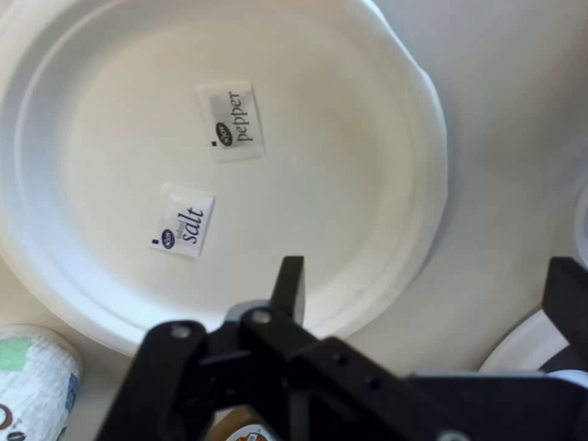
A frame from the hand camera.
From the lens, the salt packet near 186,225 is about 244 mm away.
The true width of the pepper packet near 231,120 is 26 mm.
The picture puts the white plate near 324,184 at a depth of 246 mm.
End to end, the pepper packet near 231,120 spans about 38 mm.
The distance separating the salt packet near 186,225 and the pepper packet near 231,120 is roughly 63 mm.
